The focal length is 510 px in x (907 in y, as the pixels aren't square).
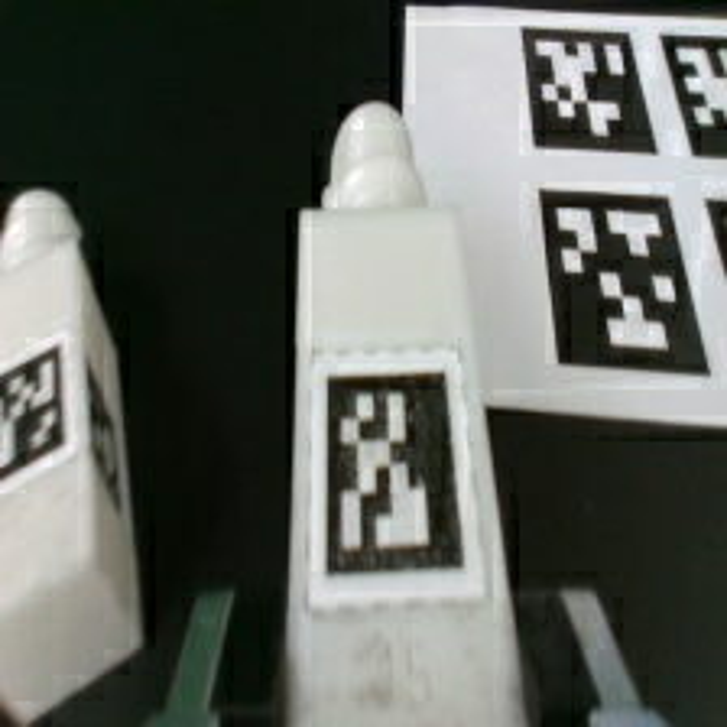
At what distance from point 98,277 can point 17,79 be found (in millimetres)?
95

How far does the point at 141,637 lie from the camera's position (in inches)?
5.47

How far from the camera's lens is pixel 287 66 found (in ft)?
0.759

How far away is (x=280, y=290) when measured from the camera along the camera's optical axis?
7.20 inches

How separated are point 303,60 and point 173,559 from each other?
5.55 inches

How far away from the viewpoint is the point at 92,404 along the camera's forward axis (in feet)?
0.452

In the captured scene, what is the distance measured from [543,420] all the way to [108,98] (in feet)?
0.644

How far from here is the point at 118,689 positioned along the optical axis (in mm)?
135

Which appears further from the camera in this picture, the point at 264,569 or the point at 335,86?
the point at 335,86

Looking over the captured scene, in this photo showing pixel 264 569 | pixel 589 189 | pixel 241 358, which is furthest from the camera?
pixel 589 189

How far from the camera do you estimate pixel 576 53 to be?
22.9 cm

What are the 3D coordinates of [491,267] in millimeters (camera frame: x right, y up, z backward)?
(44, 18, -184)

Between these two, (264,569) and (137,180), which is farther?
(137,180)

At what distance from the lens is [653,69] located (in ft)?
0.732

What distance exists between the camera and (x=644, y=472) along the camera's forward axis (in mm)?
154

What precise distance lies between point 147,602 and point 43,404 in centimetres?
4.0

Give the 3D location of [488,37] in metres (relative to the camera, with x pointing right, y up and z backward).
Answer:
(0.055, 0.083, -0.235)

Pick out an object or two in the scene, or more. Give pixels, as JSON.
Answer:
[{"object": "white peg leg", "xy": [397, 391]}]
